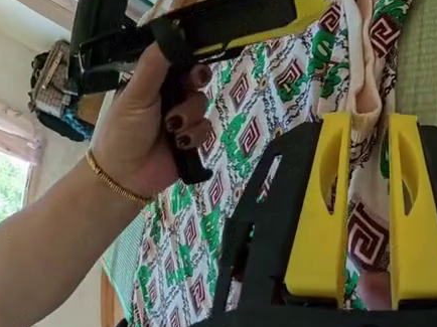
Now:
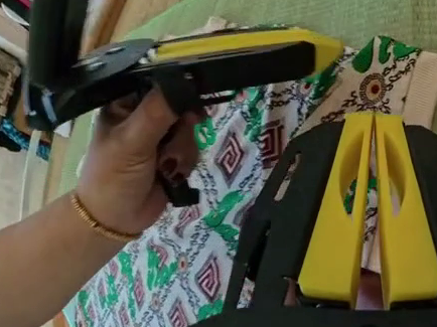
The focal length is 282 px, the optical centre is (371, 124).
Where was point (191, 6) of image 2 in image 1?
out of view
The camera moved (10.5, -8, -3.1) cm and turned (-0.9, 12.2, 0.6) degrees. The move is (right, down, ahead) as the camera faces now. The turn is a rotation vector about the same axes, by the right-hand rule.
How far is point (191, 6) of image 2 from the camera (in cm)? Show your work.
Match in image 1: out of view, so can't triangulate
Estimated depth ≈ 40.0 cm
